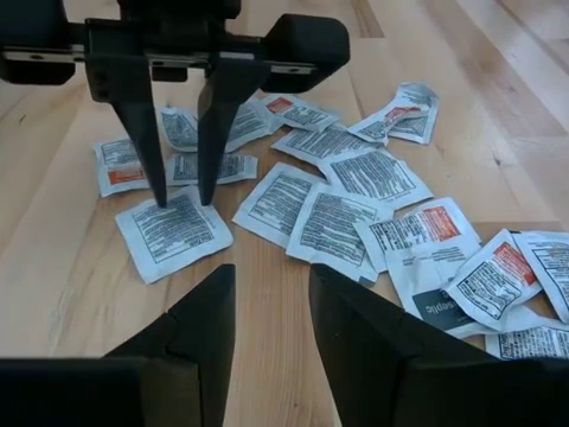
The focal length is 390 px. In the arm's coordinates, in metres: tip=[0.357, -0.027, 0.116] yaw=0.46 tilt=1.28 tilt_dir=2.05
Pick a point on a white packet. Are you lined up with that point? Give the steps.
White packet: pixel (172, 235)
Where the gripper would land if lowered vertically: (279, 412)
Gap right in the picture ≈ -0.052 m
Gap up in the picture ≈ 0.089 m
Picture right, in the arm's axes = (cos(yaw), sin(yaw)) = (cos(0.46), sin(0.46)) = (0.896, 0.444)
Picture up, in the arm's axes = (-sin(yaw), cos(yaw)) = (-0.444, 0.896)
Move = gap right × picture right + gap up × picture up = -0.052 × (0.896, 0.444) + 0.089 × (-0.444, 0.896) = (-0.086, 0.057) m
New position = tip + move = (0.357, -0.027) + (-0.086, 0.057) = (0.271, 0.030) m
Distance to move = √((-0.086)² + 0.057²) = 0.103 m
Lined up (within 0.02 m)? 0.103 ≥ 0.02, so no
